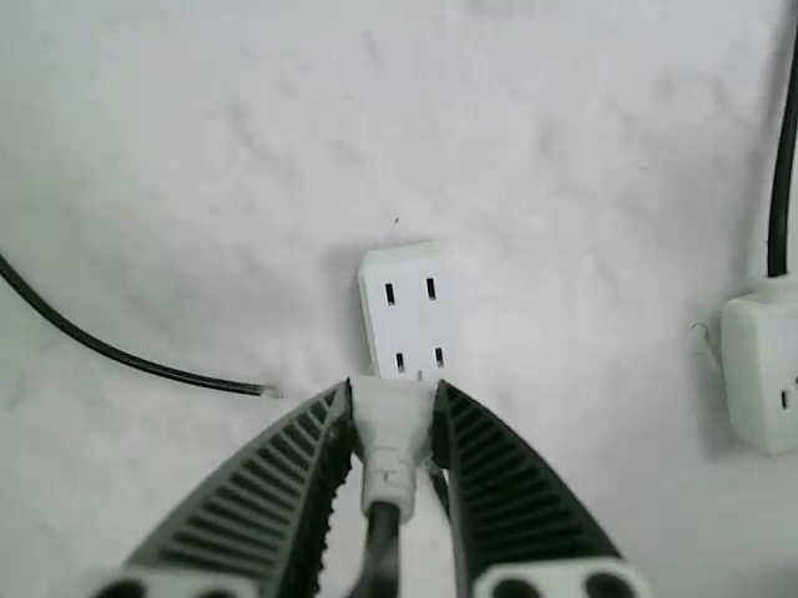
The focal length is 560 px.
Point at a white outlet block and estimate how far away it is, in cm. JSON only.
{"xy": [409, 318], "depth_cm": 17.6}
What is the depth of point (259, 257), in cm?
18.6
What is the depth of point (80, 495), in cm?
22.0
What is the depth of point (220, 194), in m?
0.180
